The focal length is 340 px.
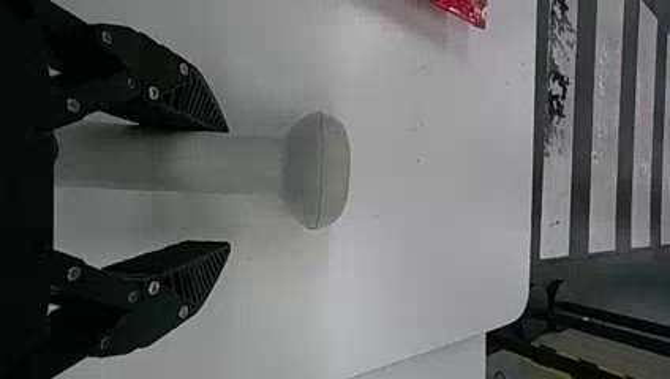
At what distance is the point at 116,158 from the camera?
0.524 ft

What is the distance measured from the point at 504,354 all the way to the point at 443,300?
6.057ft

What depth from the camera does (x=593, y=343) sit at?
1.854 metres

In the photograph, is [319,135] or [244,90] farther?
[244,90]

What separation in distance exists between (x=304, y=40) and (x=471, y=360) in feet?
1.311

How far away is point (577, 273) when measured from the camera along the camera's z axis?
2.360 meters

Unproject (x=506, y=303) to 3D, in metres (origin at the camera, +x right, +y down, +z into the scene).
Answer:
(0.199, 0.139, 0.408)

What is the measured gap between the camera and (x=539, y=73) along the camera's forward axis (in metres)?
2.011

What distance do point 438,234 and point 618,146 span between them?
3.330 m

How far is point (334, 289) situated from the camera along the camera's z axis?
0.265 meters

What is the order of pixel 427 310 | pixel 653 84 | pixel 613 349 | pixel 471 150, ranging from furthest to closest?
1. pixel 653 84
2. pixel 613 349
3. pixel 471 150
4. pixel 427 310

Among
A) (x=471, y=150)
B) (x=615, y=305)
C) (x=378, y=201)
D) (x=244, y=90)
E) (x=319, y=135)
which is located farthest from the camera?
(x=615, y=305)

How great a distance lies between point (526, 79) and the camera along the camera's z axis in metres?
0.431

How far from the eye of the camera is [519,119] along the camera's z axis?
1.383ft

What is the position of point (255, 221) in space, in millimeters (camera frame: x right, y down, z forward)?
(-57, 23, 228)

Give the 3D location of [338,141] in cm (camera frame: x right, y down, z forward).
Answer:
(-0.1, -2.4, 18.0)

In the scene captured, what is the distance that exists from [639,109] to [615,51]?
0.743 meters

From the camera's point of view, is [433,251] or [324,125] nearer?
[324,125]

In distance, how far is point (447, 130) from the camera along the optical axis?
343 millimetres

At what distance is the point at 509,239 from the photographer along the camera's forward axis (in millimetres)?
411

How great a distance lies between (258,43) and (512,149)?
0.324m

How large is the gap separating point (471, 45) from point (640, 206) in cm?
385.2

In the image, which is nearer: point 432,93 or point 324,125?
point 324,125
